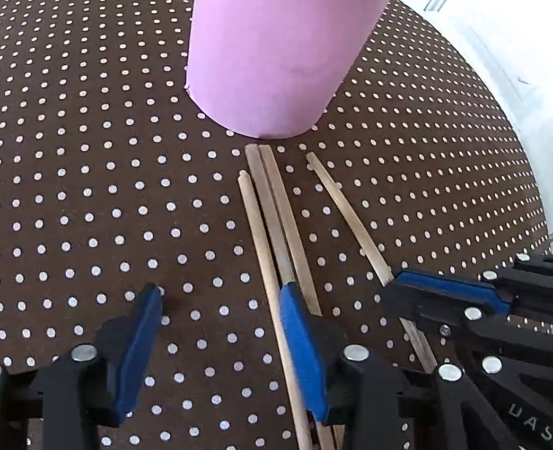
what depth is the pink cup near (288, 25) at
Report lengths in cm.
11
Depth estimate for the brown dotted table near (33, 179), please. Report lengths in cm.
14
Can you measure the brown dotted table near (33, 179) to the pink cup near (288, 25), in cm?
14
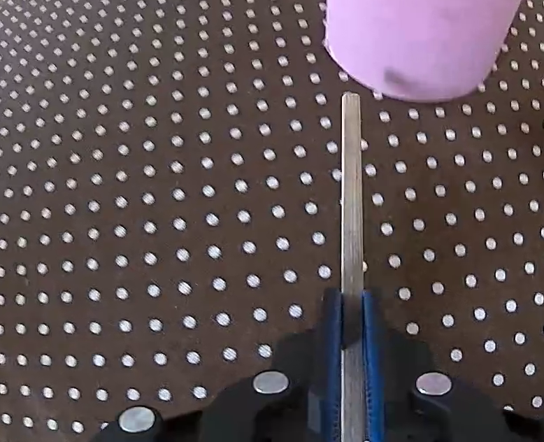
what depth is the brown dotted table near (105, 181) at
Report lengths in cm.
17
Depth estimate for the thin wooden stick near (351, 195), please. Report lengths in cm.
14
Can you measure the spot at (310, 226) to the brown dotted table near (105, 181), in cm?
8
